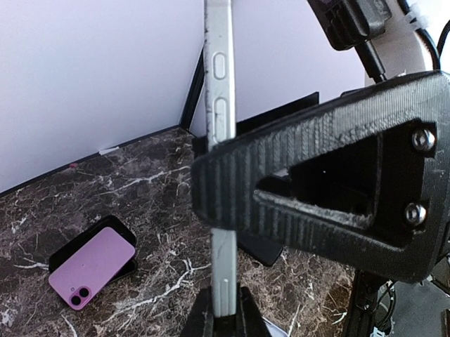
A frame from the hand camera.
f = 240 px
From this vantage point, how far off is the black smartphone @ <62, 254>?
12 inches
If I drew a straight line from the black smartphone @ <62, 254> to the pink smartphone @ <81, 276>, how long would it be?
2 inches
